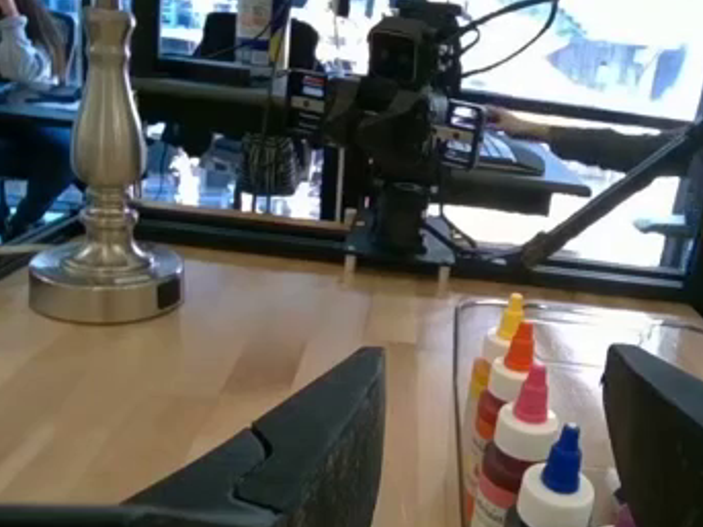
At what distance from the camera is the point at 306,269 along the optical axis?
76.2 centimetres

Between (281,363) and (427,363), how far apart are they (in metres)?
0.121

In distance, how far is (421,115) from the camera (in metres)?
0.574

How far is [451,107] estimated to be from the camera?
599 millimetres

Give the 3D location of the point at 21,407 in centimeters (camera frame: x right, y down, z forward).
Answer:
(-21.1, 9.2, 45.0)

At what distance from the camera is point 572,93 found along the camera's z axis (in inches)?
138.78

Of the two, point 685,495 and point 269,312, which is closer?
point 685,495

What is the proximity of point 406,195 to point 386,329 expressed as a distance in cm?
19.5

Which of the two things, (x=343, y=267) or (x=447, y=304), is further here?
(x=343, y=267)

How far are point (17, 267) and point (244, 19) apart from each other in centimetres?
107.4

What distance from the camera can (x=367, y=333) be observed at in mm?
609

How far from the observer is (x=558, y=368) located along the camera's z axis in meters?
0.571

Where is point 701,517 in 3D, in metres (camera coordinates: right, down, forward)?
(0.039, 0.028, 0.070)

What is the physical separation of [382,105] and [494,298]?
25.7 centimetres

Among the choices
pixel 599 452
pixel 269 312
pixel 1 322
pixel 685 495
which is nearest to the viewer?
pixel 685 495

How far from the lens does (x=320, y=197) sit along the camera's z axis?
1.168 meters

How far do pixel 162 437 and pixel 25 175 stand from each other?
2296mm

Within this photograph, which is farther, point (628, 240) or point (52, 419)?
point (628, 240)

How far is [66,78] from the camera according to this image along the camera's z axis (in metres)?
2.636

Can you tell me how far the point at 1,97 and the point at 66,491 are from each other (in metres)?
2.226

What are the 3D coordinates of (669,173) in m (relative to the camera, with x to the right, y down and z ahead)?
(0.368, -0.105, 0.734)

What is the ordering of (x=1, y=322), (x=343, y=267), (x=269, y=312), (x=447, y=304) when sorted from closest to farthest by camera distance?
(x=1, y=322)
(x=269, y=312)
(x=447, y=304)
(x=343, y=267)

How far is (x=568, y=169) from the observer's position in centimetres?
118.7
